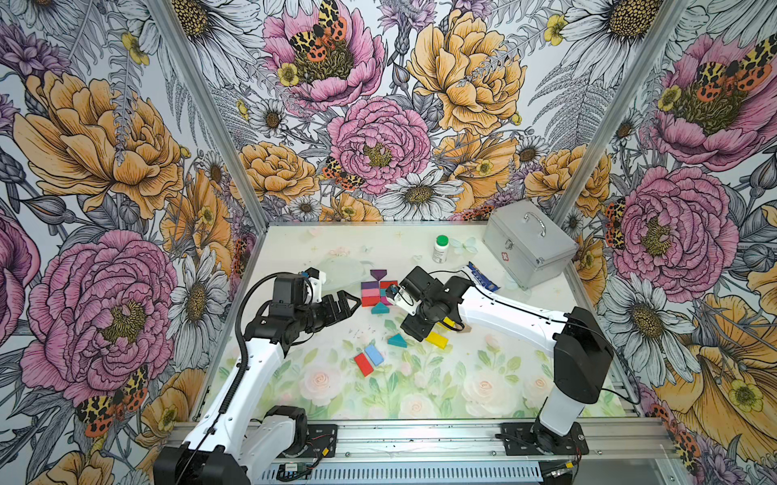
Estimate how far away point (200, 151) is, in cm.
88.4
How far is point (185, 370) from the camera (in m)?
0.820
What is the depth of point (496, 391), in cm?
83.6
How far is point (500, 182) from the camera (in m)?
1.134
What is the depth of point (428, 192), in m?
1.168
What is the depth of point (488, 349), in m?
0.906
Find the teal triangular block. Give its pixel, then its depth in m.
(397, 340), 0.911 m
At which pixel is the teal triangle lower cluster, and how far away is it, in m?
(379, 308), 0.975 m
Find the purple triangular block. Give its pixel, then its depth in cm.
(378, 274), 107.1 cm
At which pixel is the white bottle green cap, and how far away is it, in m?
(439, 254), 1.077 m
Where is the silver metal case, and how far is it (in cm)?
(515, 235), 99.3 cm
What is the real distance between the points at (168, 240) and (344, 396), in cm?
59.9
